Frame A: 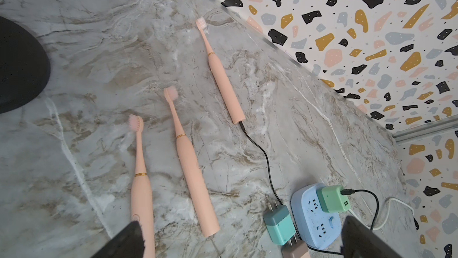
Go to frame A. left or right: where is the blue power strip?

Right

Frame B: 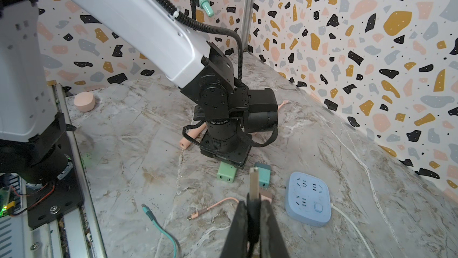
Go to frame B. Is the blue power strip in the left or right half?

Right

